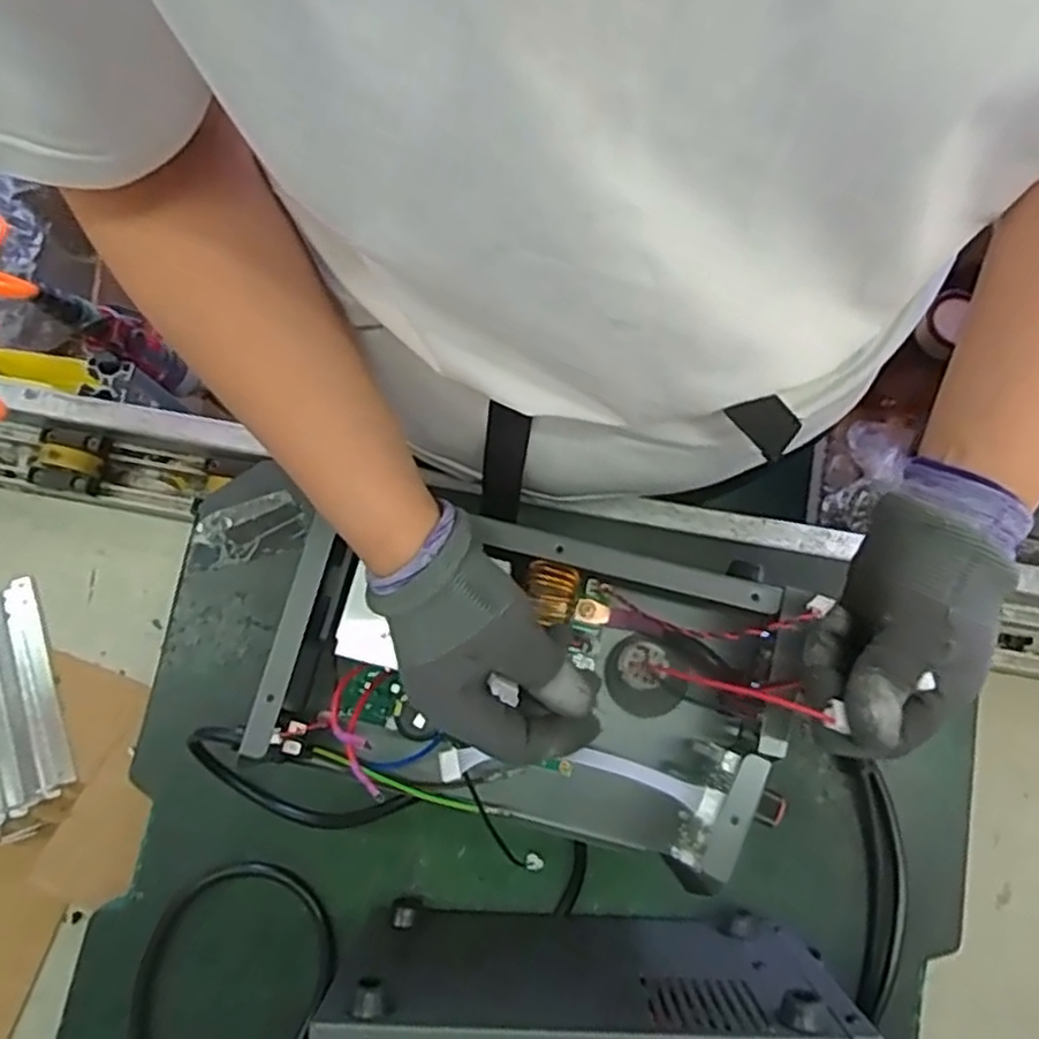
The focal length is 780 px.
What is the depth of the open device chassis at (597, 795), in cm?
47.6
